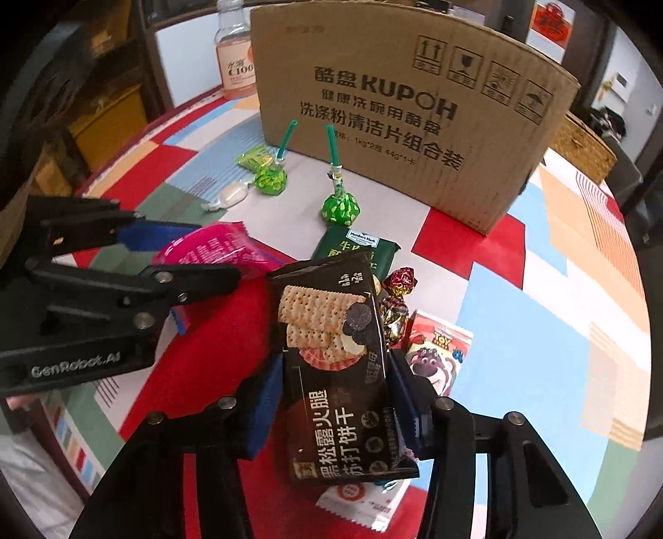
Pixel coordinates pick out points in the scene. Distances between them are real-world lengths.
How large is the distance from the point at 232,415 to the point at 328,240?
4.59 inches

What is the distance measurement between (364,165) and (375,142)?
27mm

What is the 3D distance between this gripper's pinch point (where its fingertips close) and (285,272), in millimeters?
51

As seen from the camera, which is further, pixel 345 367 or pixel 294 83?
pixel 294 83

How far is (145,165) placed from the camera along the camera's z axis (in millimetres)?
226

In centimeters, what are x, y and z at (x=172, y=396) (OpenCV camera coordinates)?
(-9.7, 6.6, 12.0)

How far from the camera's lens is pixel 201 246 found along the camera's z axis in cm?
12.0

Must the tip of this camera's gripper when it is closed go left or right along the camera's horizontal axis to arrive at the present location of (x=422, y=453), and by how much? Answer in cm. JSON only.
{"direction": "right", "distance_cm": 2.6}

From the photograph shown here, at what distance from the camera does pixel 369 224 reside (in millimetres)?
180

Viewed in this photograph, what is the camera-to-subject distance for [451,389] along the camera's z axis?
12.7cm

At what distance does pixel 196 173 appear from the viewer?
0.690 ft

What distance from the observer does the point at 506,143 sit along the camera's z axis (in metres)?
0.109

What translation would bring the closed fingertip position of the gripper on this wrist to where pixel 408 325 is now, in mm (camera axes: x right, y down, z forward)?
(41, -13, 14)

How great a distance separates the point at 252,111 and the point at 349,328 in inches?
12.83

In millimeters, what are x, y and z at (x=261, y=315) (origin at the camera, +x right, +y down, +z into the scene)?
(-44, 17, 146)

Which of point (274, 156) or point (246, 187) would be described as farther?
point (274, 156)

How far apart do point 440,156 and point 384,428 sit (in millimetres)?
163

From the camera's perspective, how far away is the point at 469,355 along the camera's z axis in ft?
0.450

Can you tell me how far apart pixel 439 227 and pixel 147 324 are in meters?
0.192

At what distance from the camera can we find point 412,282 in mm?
137

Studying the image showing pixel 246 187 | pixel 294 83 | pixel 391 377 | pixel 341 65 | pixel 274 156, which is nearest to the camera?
pixel 391 377

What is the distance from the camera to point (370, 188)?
7.77 inches

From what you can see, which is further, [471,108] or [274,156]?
[274,156]

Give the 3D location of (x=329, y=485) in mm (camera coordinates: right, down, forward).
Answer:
(-3, 86, 86)

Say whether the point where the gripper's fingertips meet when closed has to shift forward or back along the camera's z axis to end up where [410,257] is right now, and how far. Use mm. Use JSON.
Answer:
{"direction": "forward", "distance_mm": 39}

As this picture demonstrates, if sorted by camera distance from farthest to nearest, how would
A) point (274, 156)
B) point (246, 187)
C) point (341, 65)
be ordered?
point (274, 156)
point (246, 187)
point (341, 65)

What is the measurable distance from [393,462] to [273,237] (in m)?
0.153
